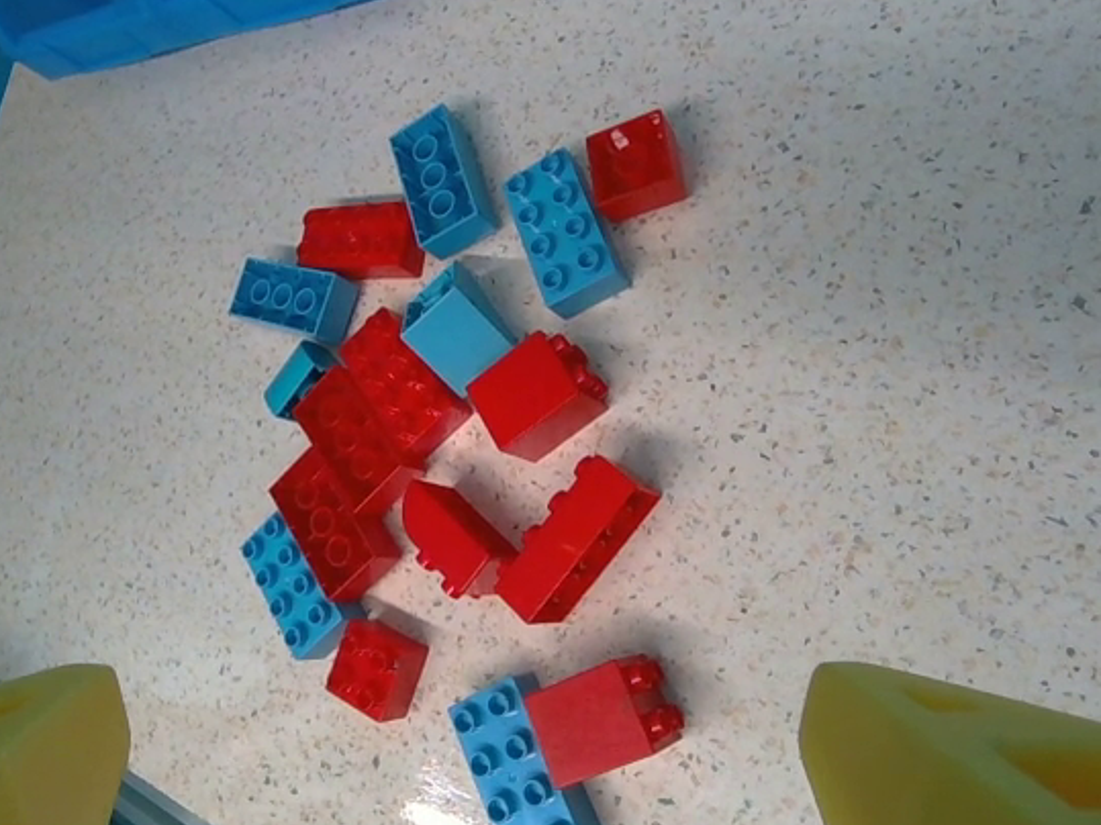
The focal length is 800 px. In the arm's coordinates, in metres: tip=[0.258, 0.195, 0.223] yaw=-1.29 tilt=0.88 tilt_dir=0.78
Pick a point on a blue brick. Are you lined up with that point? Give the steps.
Blue brick: pixel (577, 266)
Spot straight below the gripper: (780, 657)
Gap right in the picture ≈ -0.053 m
Gap up in the picture ≈ 0.147 m
Picture right, in the arm's axes = (cos(yaw), sin(yaw)) = (cos(-1.29), sin(-1.29)) = (0.277, -0.961)
Picture up, in the arm's axes = (-sin(yaw), cos(yaw)) = (0.961, 0.277)
Move = gap right * picture right + gap up * picture up = -0.053 * (0.277, -0.961) + 0.147 * (0.961, 0.277) = (0.127, 0.092) m
Goal = tip + move = (0.258, 0.195) + (0.127, 0.092) = (0.385, 0.287) m
Distance to move = sqrt(0.127^2 + 0.092^2) = 0.157 m
Lined up (within 0.02 m)? 0.157 >= 0.02, so no
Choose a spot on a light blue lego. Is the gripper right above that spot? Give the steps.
Light blue lego: pixel (440, 172)
Spot straight below the gripper: (780, 657)
Gap right in the picture ≈ -0.119 m
Gap up in the picture ≈ 0.212 m
Picture right, in the arm's axes = (cos(yaw), sin(yaw)) = (cos(-1.29), sin(-1.29)) = (0.277, -0.961)
Picture up, in the arm's axes = (-sin(yaw), cos(yaw)) = (0.961, 0.277)
Move = gap right * picture right + gap up * picture up = -0.119 * (0.277, -0.961) + 0.212 * (0.961, 0.277) = (0.171, 0.173) m
Goal = tip + move = (0.258, 0.195) + (0.171, 0.173) = (0.429, 0.368) m
Distance to move = sqrt(0.171^2 + 0.173^2) = 0.243 m
Lined up (within 0.02 m)? 0.243 >= 0.02, so no
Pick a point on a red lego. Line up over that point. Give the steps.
Red lego: pixel (540, 393)
Spot straight below the gripper: (780, 657)
Gap right in the picture ≈ -0.069 m
Gap up in the picture ≈ 0.096 m
Picture right, in the arm's axes = (cos(yaw), sin(yaw)) = (cos(-1.29), sin(-1.29)) = (0.277, -0.961)
Picture up, in the arm's axes = (-sin(yaw), cos(yaw)) = (0.961, 0.277)
Move = gap right * picture right + gap up * picture up = -0.069 * (0.277, -0.961) + 0.096 * (0.961, 0.277) = (0.073, 0.093) m
Goal = tip + move = (0.258, 0.195) + (0.073, 0.093) = (0.331, 0.288) m
Distance to move = sqrt(0.073^2 + 0.093^2) = 0.118 m
Lined up before moving (within 0.02 m)? 0.118 >= 0.02, so no
